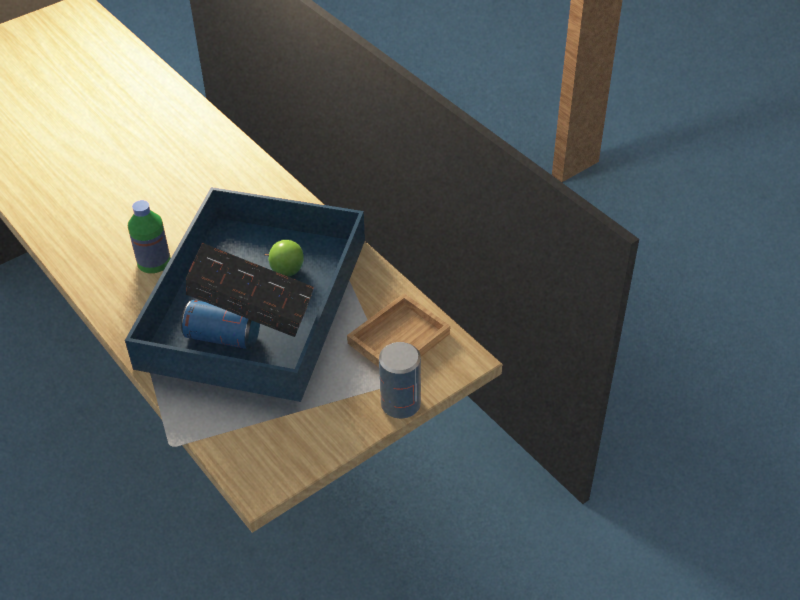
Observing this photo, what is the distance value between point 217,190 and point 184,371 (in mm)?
405

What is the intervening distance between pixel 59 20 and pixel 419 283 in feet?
3.482

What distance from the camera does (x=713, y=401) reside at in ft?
8.880

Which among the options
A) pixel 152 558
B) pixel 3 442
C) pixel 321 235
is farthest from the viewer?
pixel 3 442

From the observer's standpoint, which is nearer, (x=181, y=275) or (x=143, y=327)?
(x=143, y=327)

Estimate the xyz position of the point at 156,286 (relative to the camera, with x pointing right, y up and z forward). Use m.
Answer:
(-0.422, 0.023, 1.940)

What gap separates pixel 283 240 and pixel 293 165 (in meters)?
0.936

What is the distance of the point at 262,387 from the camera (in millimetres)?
1852

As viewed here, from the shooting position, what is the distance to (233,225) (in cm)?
215.2

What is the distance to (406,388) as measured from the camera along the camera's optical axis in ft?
5.804

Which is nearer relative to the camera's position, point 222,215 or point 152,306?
point 152,306

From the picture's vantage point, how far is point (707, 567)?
239.5 centimetres

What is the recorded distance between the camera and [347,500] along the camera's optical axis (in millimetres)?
2525

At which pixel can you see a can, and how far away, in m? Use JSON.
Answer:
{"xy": [218, 325], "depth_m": 1.895}

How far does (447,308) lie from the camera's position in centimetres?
260.0

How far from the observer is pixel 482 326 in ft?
8.211

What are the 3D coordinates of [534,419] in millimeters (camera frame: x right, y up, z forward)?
(301, -267, 2507)

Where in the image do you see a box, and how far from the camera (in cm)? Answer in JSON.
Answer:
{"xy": [248, 289], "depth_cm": 183.0}

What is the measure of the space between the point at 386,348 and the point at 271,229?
1.584ft
